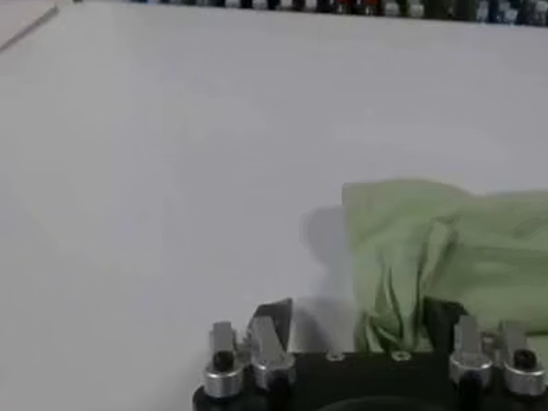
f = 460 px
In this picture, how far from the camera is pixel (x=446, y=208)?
28.9cm

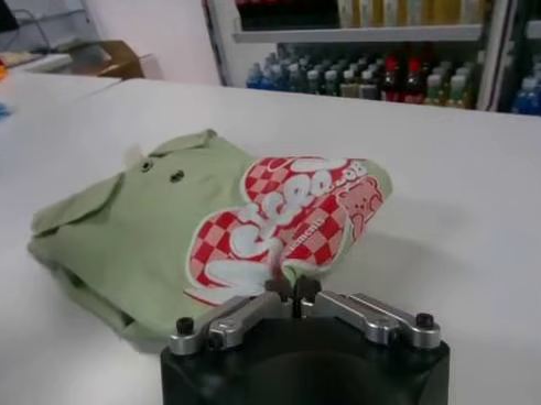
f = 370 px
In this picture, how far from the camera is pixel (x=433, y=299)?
23.1cm

